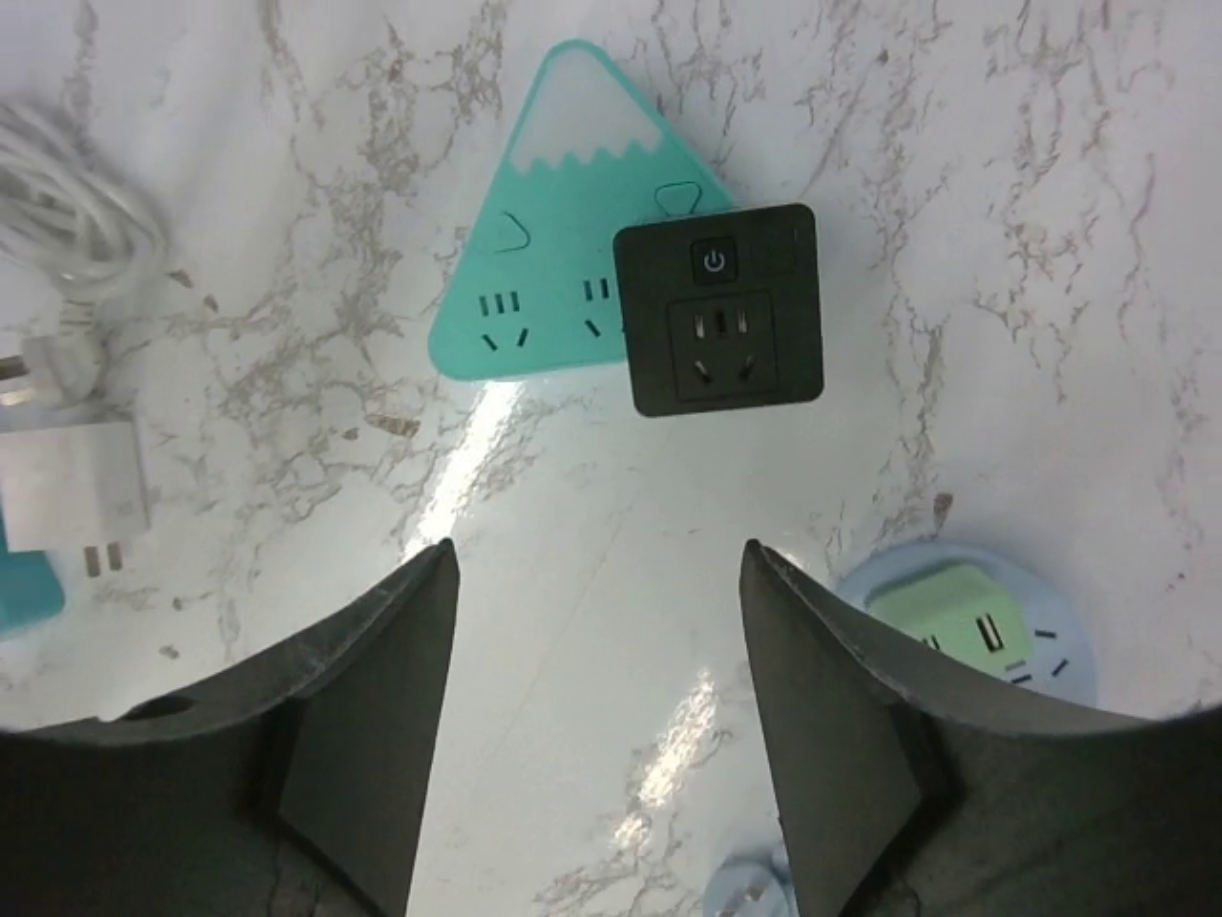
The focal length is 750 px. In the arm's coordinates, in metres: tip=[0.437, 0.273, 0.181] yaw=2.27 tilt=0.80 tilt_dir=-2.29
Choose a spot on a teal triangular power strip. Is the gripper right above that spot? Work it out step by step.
Teal triangular power strip: pixel (596, 163)
Where the gripper would land: (663, 479)
Gap right in the picture ≈ -0.021 m
Gap up in the picture ≈ 0.120 m
Picture right, in the arm's axes = (cos(yaw), sin(yaw)) = (cos(2.27), sin(2.27)) = (-0.644, 0.765)
Picture up, in the arm's axes = (-sin(yaw), cos(yaw)) = (-0.765, -0.644)
Move = gap right * picture right + gap up * picture up = -0.021 * (-0.644, 0.765) + 0.120 * (-0.765, -0.644) = (-0.078, -0.093) m
Target = tip + move = (0.437, 0.273) + (-0.078, -0.093) = (0.359, 0.180) m
Length of the move = sqrt((-0.078)^2 + (-0.093)^2) = 0.121 m
Lined up (within 0.02 m)? 0.121 >= 0.02, so no
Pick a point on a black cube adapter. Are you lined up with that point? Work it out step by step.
Black cube adapter: pixel (718, 291)
Where the gripper would land: (663, 479)
Gap right in the picture ≈ 0.023 m
Gap up in the picture ≈ 0.065 m
Picture right, in the arm's axes = (cos(yaw), sin(yaw)) = (cos(2.27), sin(2.27)) = (-0.644, 0.765)
Picture up, in the arm's axes = (-sin(yaw), cos(yaw)) = (-0.765, -0.644)
Move = gap right * picture right + gap up * picture up = 0.023 * (-0.644, 0.765) + 0.065 * (-0.765, -0.644) = (-0.065, -0.024) m
Target = tip + move = (0.437, 0.273) + (-0.065, -0.024) = (0.372, 0.249) m
Length of the move = sqrt((-0.065)^2 + (-0.024)^2) = 0.069 m
Lined up (within 0.02 m)? 0.069 >= 0.02, so no
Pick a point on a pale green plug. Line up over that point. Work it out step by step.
Pale green plug: pixel (957, 610)
Where the gripper would land: (663, 479)
Gap right in the picture ≈ 0.099 m
Gap up in the picture ≈ -0.034 m
Picture right, in the arm's axes = (cos(yaw), sin(yaw)) = (cos(2.27), sin(2.27)) = (-0.644, 0.765)
Picture up, in the arm's axes = (-sin(yaw), cos(yaw)) = (-0.765, -0.644)
Move = gap right * picture right + gap up * picture up = 0.099 * (-0.644, 0.765) + (-0.034) * (-0.765, -0.644) = (-0.038, 0.098) m
Target = tip + move = (0.437, 0.273) + (-0.038, 0.098) = (0.399, 0.371) m
Length of the move = sqrt((-0.038)^2 + 0.098^2) = 0.105 m
Lined up to begin with (within 0.02 m)? 0.105 >= 0.02, so no
